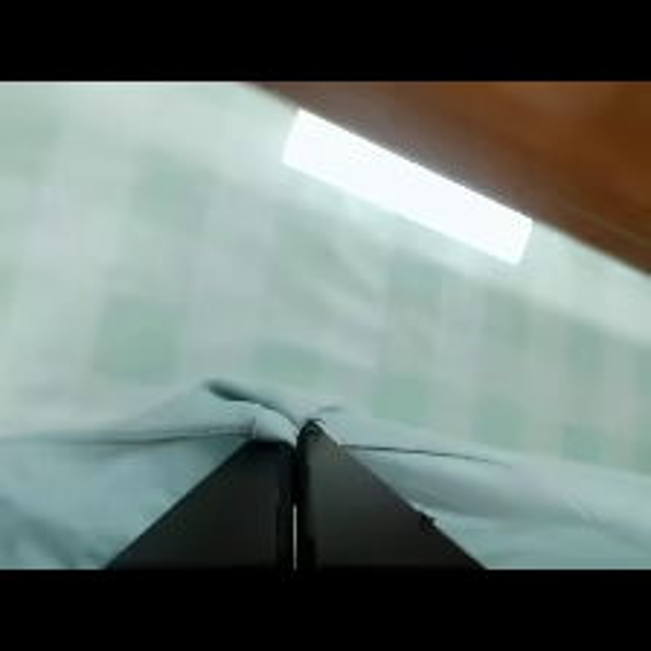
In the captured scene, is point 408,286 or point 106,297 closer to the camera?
point 106,297

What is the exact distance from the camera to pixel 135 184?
0.33m

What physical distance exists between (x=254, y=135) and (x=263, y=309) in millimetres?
95

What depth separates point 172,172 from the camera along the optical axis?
34.3 centimetres

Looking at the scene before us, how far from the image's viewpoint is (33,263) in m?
0.30

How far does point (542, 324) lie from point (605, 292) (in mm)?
77

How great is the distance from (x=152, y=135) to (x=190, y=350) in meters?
0.11

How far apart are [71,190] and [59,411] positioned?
0.327 ft

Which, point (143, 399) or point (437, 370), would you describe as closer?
point (143, 399)

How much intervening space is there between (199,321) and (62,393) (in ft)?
0.24

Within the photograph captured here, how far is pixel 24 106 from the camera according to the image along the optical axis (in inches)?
12.23

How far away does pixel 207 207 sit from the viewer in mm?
349

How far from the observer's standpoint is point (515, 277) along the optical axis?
457 mm

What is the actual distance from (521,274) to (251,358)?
0.21 m

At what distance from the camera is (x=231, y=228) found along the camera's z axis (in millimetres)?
354

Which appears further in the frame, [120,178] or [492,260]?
[492,260]

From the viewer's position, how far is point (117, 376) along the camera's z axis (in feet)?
1.02

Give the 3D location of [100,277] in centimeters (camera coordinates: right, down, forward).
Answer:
(-9.2, -2.7, 31.6)

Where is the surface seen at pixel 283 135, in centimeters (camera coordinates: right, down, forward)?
(-1.1, -11.0, 38.0)

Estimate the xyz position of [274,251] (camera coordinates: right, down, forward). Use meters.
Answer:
(-0.015, -0.045, 0.365)

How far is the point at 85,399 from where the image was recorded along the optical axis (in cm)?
30.4
